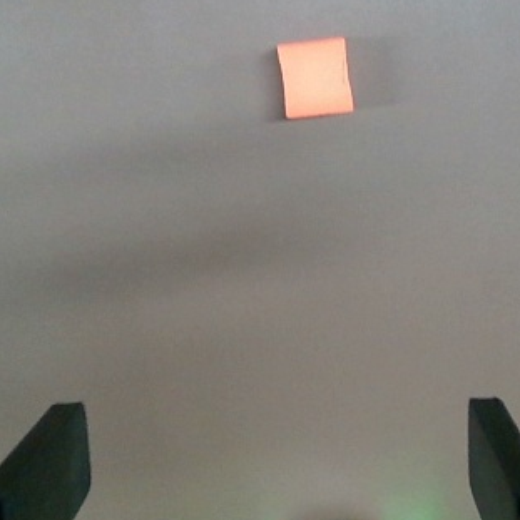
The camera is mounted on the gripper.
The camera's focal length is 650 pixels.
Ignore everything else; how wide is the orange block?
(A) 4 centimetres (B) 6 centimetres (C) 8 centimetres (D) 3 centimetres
B
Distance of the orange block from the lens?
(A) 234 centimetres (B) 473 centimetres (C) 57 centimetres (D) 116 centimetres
C
